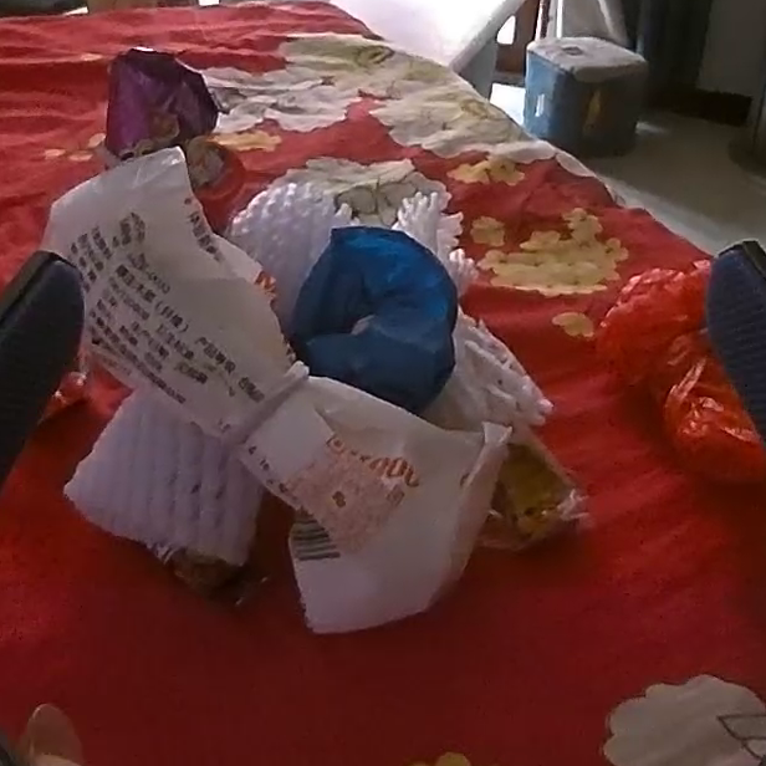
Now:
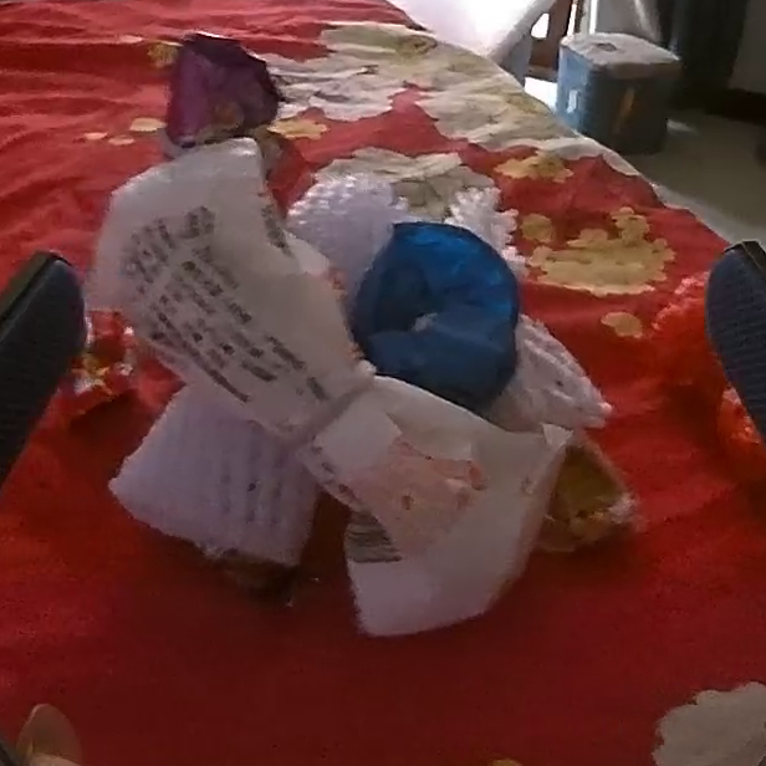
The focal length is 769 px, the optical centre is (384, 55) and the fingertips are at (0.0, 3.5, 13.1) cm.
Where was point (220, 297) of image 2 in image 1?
[153, 302]
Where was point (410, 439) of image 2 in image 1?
[344, 438]
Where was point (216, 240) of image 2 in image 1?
[149, 247]
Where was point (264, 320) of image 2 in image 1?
[196, 323]
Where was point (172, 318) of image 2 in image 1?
[109, 323]
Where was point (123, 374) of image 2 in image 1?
[77, 383]
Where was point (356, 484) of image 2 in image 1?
[293, 483]
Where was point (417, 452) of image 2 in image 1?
[351, 450]
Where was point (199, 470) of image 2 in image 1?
[147, 473]
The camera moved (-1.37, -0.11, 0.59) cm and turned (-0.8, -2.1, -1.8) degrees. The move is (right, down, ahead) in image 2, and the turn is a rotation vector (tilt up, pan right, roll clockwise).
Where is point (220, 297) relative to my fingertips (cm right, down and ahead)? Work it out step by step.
Same point in image 1: (153, 302)
Lens distortion: too large to triangulate
Depth: about 18.2 cm
Right of the camera: about -4.1 cm
Down from the camera: about 6.1 cm
From the fingertips = (right, down, depth) - fingertips = (-4.1, 6.1, 18.2) - (0.0, 3.5, 13.1) = (-4.1, 2.6, 5.1) cm
Is that point where the fingertips would close? no
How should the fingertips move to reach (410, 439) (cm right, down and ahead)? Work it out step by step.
Same point in image 1: (344, 438)
Lens distortion: too large to triangulate
Depth: about 18.0 cm
Right of the camera: about 0.7 cm
Down from the camera: about 9.9 cm
From the fingertips = (right, down, depth) - fingertips = (0.7, 9.9, 18.0) - (0.0, 3.5, 13.1) = (0.7, 6.4, 4.9) cm
Is that point where the fingertips would close? no
